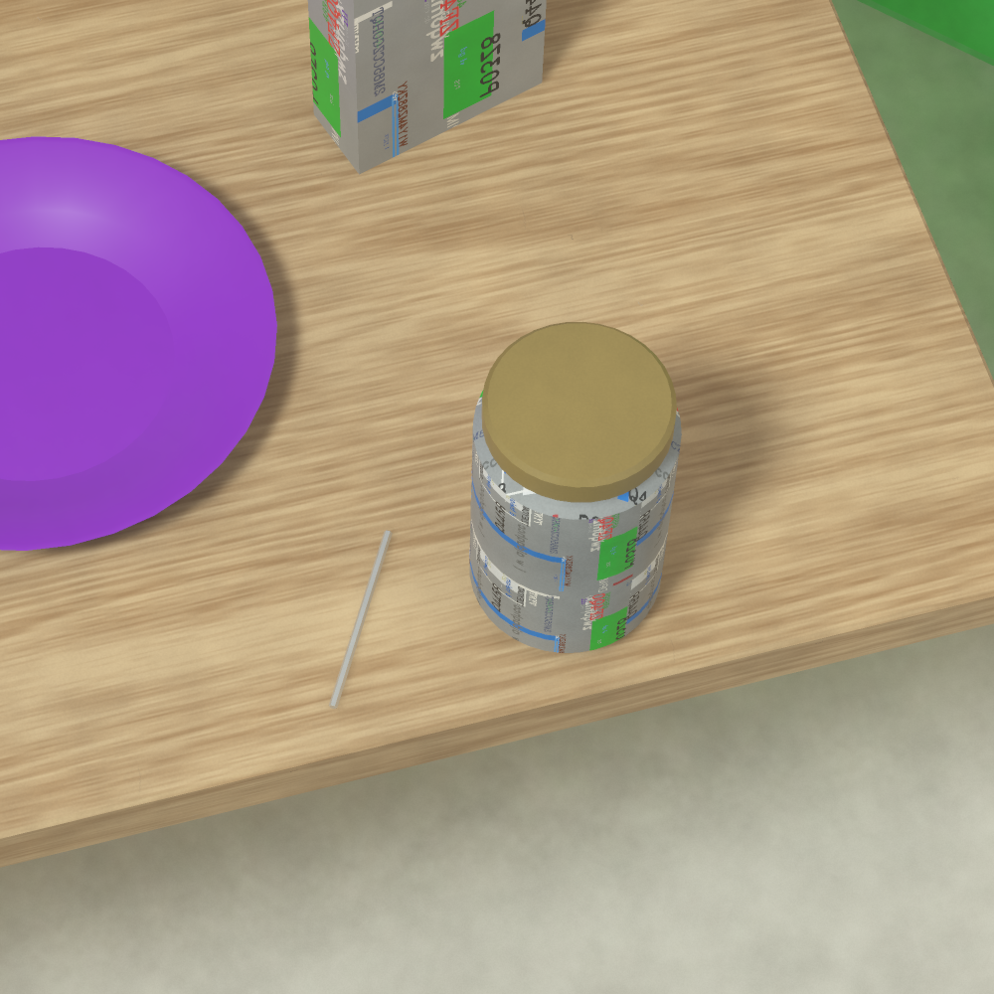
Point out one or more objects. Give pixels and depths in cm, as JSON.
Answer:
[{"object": "jar", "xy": [572, 486], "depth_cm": 106.4}]

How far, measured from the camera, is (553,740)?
1891mm

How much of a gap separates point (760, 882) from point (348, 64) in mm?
776

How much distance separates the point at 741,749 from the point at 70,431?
2.531ft

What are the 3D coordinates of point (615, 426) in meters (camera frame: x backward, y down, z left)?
(-1.075, -0.025, -0.043)

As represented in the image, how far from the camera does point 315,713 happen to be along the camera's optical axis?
3.813 ft

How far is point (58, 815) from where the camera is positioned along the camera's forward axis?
1.138 metres

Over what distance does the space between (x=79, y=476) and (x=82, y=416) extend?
0.029 metres

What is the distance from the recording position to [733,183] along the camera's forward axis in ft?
4.245

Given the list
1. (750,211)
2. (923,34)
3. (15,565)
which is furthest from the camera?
(923,34)

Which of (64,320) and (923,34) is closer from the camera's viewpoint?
(64,320)

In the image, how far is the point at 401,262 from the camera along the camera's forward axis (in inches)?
49.97

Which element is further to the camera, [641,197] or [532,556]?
[641,197]

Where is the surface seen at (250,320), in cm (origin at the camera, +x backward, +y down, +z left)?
(-122.9, -7.3, 10.2)

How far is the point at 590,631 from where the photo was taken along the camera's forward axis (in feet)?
3.797

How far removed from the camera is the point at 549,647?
1168 mm

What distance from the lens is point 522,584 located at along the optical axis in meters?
1.132

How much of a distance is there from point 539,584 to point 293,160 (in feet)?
0.880
